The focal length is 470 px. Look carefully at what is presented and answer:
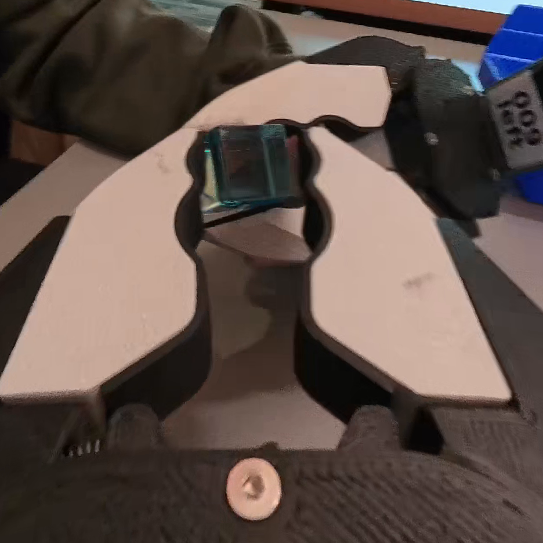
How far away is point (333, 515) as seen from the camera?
0.056 m

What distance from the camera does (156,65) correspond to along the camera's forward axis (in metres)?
0.297

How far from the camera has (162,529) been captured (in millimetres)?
54

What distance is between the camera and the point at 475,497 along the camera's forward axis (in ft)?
0.189

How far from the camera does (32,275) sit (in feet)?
0.266

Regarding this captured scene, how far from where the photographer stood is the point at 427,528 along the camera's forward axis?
2.19 inches

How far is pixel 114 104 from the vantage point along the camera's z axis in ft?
1.019

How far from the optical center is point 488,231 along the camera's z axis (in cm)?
31.6

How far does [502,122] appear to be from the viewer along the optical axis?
208mm
